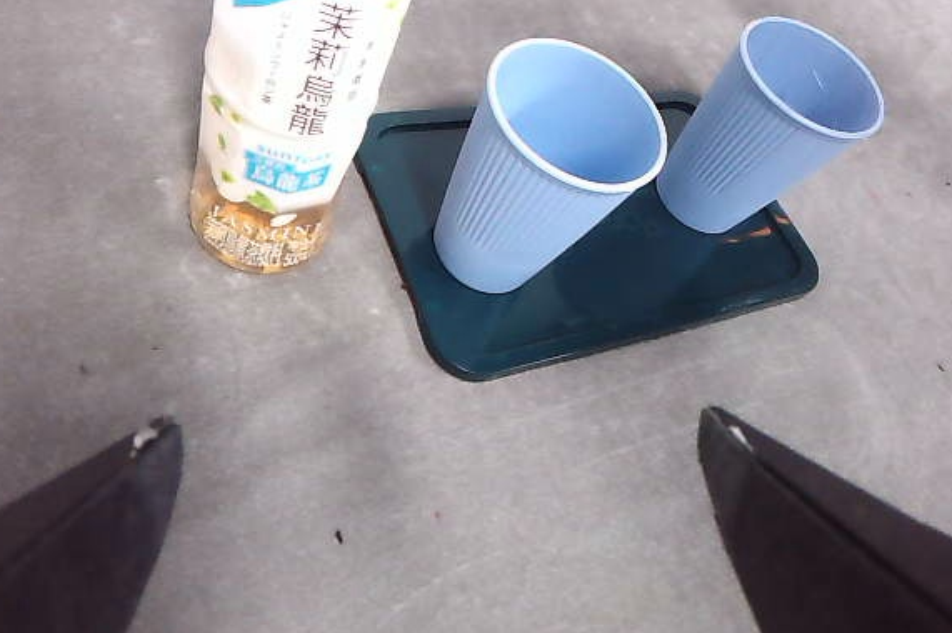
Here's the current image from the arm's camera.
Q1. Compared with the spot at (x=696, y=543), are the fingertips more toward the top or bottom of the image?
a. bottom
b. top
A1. b

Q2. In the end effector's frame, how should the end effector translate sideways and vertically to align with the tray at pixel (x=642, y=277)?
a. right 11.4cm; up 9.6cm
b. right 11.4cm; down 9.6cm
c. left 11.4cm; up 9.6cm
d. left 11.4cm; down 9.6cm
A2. b

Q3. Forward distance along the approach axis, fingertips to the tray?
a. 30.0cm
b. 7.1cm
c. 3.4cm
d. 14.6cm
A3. a

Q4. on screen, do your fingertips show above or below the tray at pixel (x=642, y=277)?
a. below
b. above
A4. a

